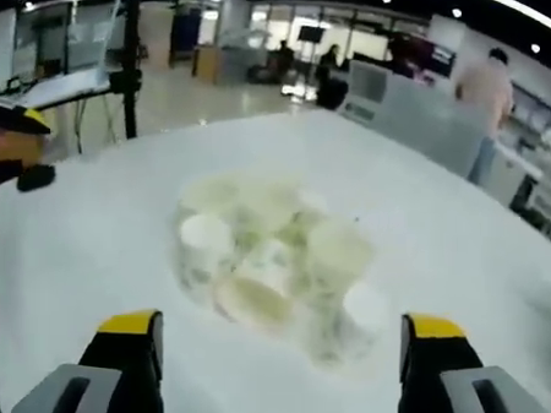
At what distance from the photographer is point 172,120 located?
10.099ft

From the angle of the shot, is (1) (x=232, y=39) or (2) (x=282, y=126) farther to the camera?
(1) (x=232, y=39)

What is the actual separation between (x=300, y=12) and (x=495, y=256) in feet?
19.510

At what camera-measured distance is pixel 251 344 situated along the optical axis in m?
0.238

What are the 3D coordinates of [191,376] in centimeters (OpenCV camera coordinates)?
(-7.9, 15.9, 19.7)

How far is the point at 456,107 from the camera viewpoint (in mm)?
730

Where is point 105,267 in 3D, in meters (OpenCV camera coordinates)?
(-0.214, 0.078, 0.272)

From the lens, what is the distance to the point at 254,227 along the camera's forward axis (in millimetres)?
294

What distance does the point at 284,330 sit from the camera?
25.8cm

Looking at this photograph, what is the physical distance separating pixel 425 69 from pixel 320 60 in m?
2.936

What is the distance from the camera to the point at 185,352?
21.6 centimetres

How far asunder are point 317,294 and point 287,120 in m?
0.703

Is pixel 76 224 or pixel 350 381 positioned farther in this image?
pixel 76 224

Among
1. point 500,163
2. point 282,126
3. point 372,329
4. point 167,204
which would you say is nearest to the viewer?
point 372,329

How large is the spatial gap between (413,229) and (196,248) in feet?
1.333

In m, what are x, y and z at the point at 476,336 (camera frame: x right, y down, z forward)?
(0.292, 0.191, 0.258)

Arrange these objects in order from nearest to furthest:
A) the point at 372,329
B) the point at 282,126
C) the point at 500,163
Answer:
the point at 372,329
the point at 282,126
the point at 500,163

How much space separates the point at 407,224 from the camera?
46.3 cm

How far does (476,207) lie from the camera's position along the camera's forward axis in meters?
0.601

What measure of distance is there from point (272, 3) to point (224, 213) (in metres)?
6.105

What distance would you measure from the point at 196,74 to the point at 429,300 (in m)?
5.757

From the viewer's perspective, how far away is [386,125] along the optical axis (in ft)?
3.111

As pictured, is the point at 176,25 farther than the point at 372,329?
Yes
